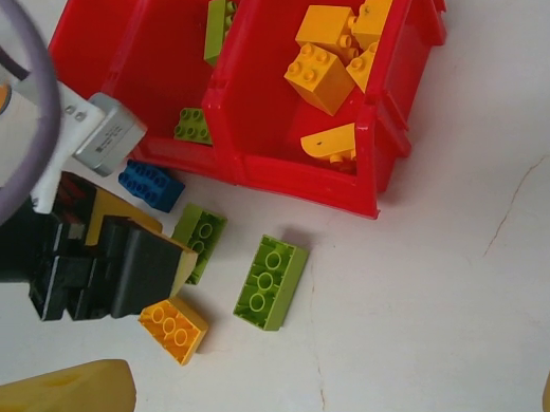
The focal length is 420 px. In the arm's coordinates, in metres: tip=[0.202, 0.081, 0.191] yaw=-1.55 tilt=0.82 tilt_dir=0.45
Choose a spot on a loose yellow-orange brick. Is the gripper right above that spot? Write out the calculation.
Loose yellow-orange brick: pixel (175, 329)
Spot straight below the gripper: (460, 357)
Offset right in the picture ≈ -0.215 m
Offset up in the picture ≈ 0.018 m
Picture right, in the arm's axes = (cos(yaw), sin(yaw)) = (cos(-1.55), sin(-1.55)) = (0.021, -1.000)
Picture up, in the arm's axes = (-sin(yaw), cos(yaw)) = (1.000, 0.021)
Move = offset right × picture right + offset up × picture up = -0.215 × (0.021, -1.000) + 0.018 × (1.000, 0.021) = (0.013, 0.215) m
Goal = tip + move = (0.202, 0.081) + (0.013, 0.215) = (0.215, 0.296) m
Distance to move = √(0.013² + 0.215²) = 0.215 m
Lined up (within 0.02 m)? 0.215 ≥ 0.02, so no
